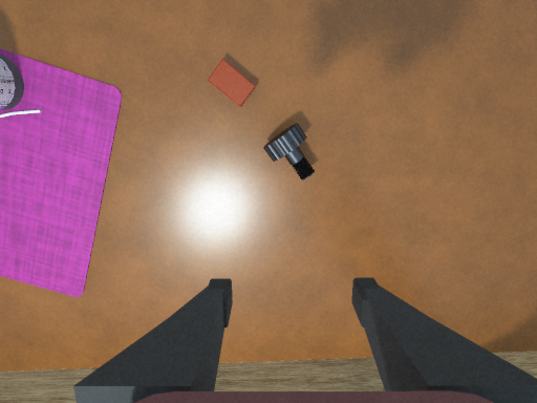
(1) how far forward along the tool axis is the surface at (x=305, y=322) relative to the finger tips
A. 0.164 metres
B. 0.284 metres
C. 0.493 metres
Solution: B
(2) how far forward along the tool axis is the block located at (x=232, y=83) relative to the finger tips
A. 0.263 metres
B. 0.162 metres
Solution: A
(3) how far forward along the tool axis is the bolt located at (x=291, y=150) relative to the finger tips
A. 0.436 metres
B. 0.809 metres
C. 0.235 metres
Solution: C
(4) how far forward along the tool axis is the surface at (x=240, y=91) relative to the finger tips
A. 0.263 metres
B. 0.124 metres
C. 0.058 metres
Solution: A
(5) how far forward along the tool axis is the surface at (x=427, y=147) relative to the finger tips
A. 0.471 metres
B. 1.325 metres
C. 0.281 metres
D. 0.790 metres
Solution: C
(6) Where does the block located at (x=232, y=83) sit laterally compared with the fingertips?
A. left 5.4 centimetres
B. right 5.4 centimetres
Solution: A
